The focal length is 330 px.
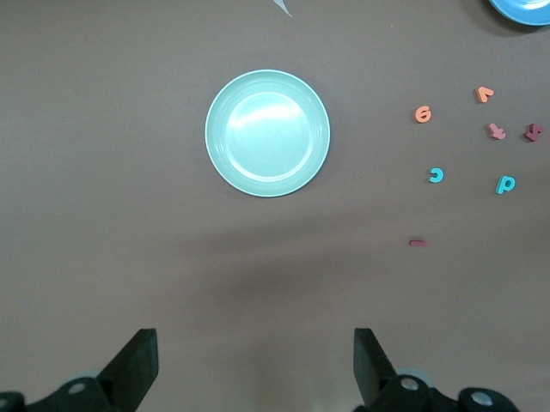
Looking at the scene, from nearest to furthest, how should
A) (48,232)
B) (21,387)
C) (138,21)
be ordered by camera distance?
(138,21)
(48,232)
(21,387)

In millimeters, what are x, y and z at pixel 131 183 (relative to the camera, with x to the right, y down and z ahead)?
(-247, -45, 559)

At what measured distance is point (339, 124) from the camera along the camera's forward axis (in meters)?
0.55

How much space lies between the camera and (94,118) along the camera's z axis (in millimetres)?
540

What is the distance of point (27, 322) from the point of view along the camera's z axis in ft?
1.96

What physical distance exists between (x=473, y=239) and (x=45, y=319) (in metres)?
0.78

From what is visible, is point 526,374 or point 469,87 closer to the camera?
point 469,87

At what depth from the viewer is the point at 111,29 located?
51.8 cm

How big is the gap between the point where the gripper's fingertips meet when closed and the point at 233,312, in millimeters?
459

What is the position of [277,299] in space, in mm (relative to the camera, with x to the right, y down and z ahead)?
(-1, 161, 598)

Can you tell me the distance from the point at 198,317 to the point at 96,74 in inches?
17.44

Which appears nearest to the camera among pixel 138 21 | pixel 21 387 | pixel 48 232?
pixel 138 21

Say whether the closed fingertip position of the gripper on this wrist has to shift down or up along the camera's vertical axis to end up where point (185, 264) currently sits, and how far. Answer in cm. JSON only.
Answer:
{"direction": "down", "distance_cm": 3.4}

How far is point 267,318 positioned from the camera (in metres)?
0.60

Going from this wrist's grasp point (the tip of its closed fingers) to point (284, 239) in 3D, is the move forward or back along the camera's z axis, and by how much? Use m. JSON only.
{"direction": "forward", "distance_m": 0.416}

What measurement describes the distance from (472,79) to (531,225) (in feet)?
0.91

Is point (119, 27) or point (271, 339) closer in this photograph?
point (119, 27)

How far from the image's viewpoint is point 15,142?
21.40 inches

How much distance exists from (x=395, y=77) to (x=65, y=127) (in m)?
0.55

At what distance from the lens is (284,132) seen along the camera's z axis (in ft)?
1.79

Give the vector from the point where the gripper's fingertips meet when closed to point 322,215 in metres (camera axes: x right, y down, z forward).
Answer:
(0.088, -0.052, 0.411)

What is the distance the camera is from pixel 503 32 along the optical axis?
530 millimetres

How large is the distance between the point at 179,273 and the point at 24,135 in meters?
0.34

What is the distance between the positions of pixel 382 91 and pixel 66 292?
64.8cm

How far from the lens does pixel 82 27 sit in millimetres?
517

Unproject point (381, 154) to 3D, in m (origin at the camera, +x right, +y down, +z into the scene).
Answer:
(0.174, -0.092, 0.559)
